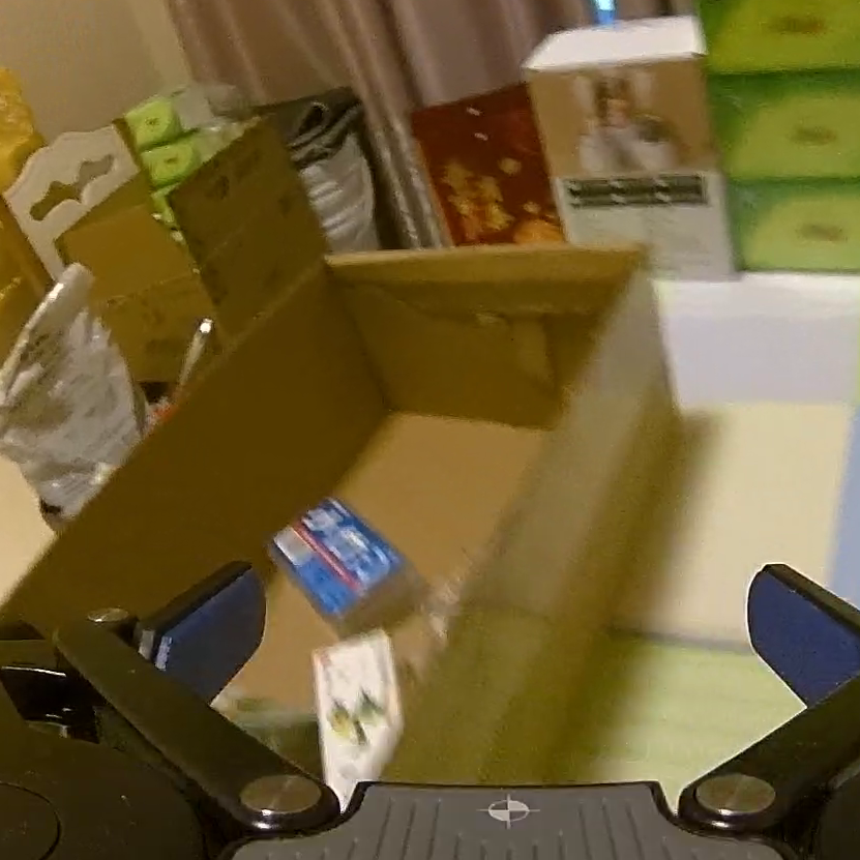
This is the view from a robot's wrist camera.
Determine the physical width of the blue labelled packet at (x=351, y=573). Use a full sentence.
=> The breadth of the blue labelled packet at (x=351, y=573) is about 2.0 inches.
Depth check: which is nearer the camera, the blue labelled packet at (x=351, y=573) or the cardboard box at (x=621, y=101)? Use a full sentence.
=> When the blue labelled packet at (x=351, y=573) and the cardboard box at (x=621, y=101) are compared by distance to the camera, the closer is the blue labelled packet.
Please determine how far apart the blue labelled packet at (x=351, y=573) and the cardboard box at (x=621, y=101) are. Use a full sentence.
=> The actual distance between the blue labelled packet at (x=351, y=573) and the cardboard box at (x=621, y=101) is close to 14.1 inches.
